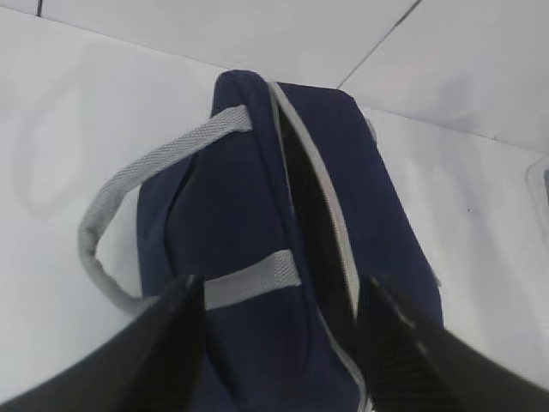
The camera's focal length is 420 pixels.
What distance is point (412, 384) from the camera at?
A. 79 millimeters B. 50 millimeters
-> A
Which is nearer in depth, point (505, 200) or point (80, 100)?
A. point (505, 200) B. point (80, 100)
-> B
Please determine how far apart point (505, 200) and point (505, 330) are.
A. 267 millimeters B. 158 millimeters
-> A
From this vantage point, how far off is point (209, 54)?
A. 216 millimeters B. 136 millimeters C. 343 millimeters D. 546 millimeters
-> D
Tell me how far into the scene point (54, 180) sits, measured from the camera.
A. 393 millimeters B. 1464 millimeters C. 203 millimeters D. 758 millimeters
-> A
Distance of point (399, 98) from the lens?
A. 370 millimeters B. 691 millimeters
-> B
